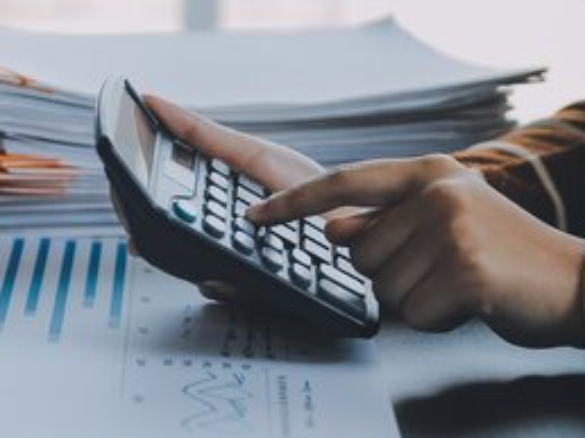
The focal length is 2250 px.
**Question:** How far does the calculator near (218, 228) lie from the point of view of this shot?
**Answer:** The calculator near (218, 228) sits about 74.2 cm away.

